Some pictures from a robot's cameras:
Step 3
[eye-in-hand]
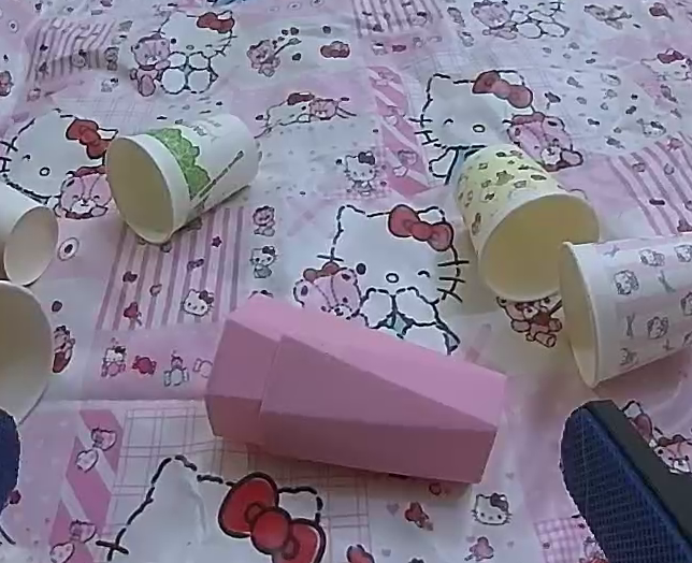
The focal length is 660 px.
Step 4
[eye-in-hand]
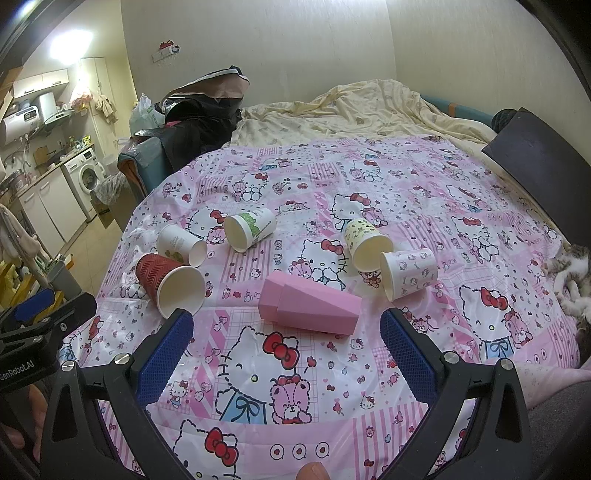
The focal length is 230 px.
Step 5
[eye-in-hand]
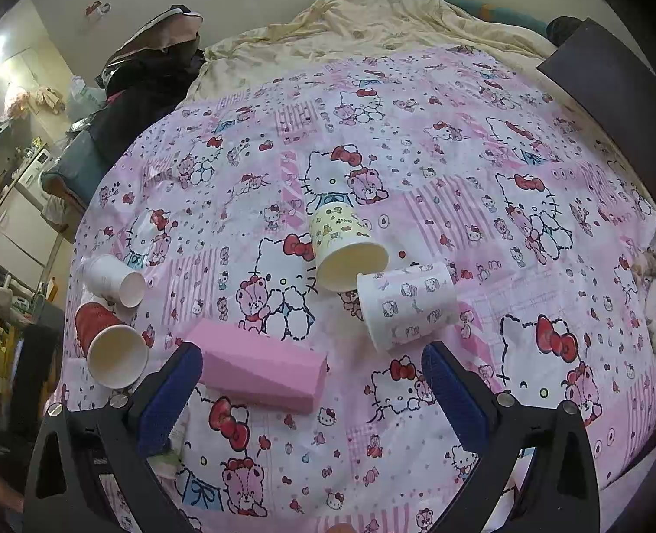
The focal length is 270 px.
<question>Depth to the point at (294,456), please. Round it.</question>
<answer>Somewhere near 19 cm.</answer>
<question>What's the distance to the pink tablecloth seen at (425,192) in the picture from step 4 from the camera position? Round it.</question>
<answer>Approximately 47 cm.</answer>
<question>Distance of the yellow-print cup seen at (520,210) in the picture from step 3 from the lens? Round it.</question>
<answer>Depth: 32 cm.</answer>
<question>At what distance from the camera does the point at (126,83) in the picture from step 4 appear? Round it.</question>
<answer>The camera is 216 cm from the point at (126,83) in the picture from step 4.</answer>
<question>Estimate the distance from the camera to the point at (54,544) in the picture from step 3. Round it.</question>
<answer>Somewhere near 26 cm.</answer>
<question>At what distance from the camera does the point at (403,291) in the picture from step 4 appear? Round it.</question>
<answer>Its depth is about 26 cm.</answer>
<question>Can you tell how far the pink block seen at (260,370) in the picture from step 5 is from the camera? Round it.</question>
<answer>19 cm.</answer>
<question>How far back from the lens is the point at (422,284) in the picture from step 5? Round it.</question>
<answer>The depth is 19 cm.</answer>
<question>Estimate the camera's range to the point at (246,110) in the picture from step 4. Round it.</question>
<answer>Around 140 cm.</answer>
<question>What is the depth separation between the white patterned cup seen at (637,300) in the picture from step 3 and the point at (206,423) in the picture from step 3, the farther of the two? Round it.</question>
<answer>Looks like 4 cm.</answer>
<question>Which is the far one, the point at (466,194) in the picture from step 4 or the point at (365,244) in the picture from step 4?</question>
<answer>Looks like the point at (466,194) in the picture from step 4.</answer>
